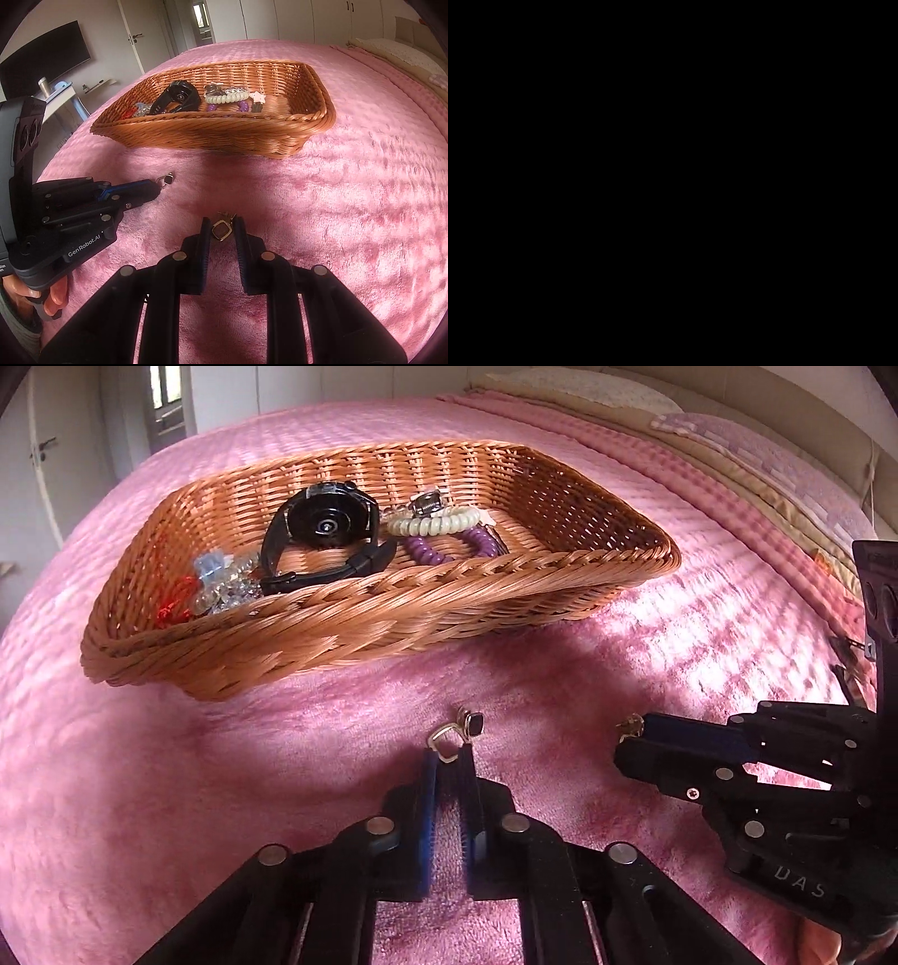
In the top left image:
(1) Taking depth into account, what's the distance between the star clip located at (257,97) and point (141,71)? (in centimeters) Number only.
Solution: 230.7
(2) Does the star clip located at (257,97) lie farther from the camera than the square gold earring located at (221,230)? Reply YES or NO.
Solution: YES
(3) Of point (332,122) and point (194,187), which sits deeper in the scene?
Solution: point (194,187)
(4) What distance is point (175,158) from the camera at? (in centimeters) Number only.
Solution: 18.8
(5) what is distance between the square gold earring located at (221,230) and point (185,36)
(in centimeters) Number only.
Solution: 414.3
